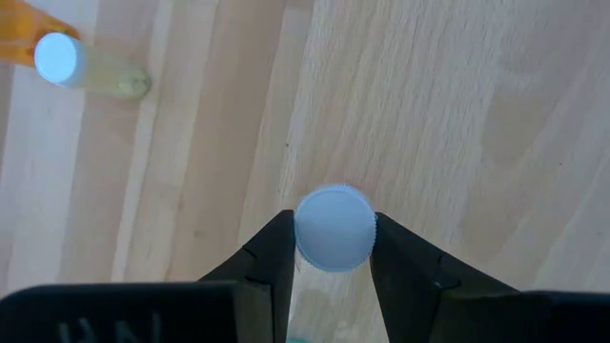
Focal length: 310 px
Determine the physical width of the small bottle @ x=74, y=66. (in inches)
1 in

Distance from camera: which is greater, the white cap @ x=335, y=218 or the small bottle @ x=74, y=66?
the small bottle

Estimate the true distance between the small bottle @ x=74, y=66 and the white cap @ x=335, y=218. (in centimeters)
16 cm

